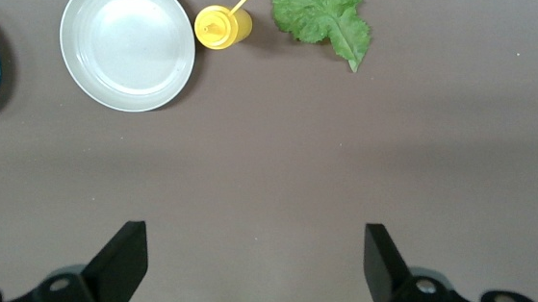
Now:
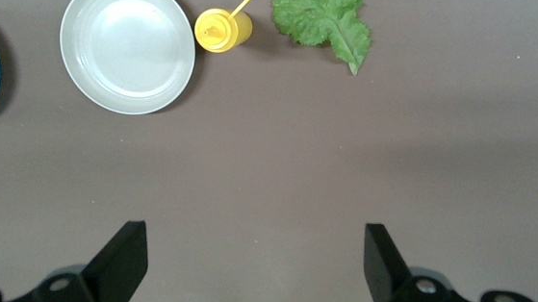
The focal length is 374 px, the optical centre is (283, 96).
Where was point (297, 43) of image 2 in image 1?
[297, 41]
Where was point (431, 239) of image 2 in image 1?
[431, 236]
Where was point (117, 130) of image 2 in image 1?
[118, 127]
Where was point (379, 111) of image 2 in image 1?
[379, 108]
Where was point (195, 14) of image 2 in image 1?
[195, 11]
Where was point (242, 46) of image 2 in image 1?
[241, 43]
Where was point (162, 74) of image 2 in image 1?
[162, 71]
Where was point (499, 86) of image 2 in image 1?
[499, 83]
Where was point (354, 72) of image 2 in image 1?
[354, 70]
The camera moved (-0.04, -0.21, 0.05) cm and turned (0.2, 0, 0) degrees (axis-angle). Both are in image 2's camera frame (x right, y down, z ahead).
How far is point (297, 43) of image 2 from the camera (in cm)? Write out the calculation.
Match in image 1: (297, 41)
Lens distortion: small
Corrected for the turn = (297, 41) rotated by (-0.2, 0, 0) degrees = (297, 42)
Disparity in y = 42 - 43 = -1 px, too small to triangulate
Estimated depth: about 53.7 cm
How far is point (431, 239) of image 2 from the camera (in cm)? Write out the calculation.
Match in image 1: (431, 236)
Lens distortion: small
Corrected for the turn = (431, 236) rotated by (-0.2, 0, 0) degrees = (431, 237)
Disparity in y = 237 - 239 = -2 px, too small to triangulate
Estimated depth: about 59.0 cm
